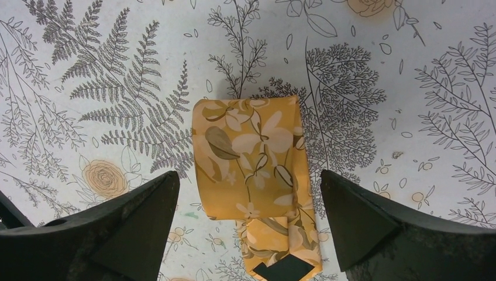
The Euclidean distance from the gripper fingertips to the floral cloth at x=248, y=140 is 3 cm.
